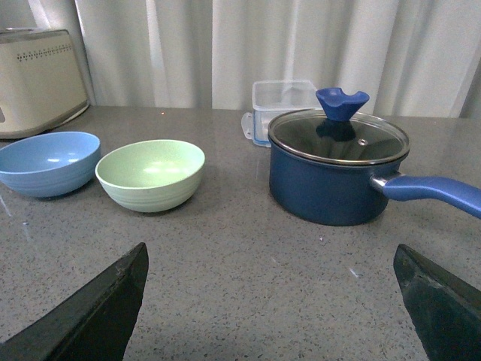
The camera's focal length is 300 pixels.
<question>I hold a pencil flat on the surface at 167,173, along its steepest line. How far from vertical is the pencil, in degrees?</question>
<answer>50</answer>
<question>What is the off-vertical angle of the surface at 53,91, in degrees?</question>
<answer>2</answer>
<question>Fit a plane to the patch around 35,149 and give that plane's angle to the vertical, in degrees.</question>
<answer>26</answer>
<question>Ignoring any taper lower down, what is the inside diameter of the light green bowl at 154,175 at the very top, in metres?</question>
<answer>0.124</answer>
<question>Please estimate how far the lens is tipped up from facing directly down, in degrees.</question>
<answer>60</answer>
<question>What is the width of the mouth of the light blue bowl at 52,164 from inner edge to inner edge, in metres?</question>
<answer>0.137</answer>
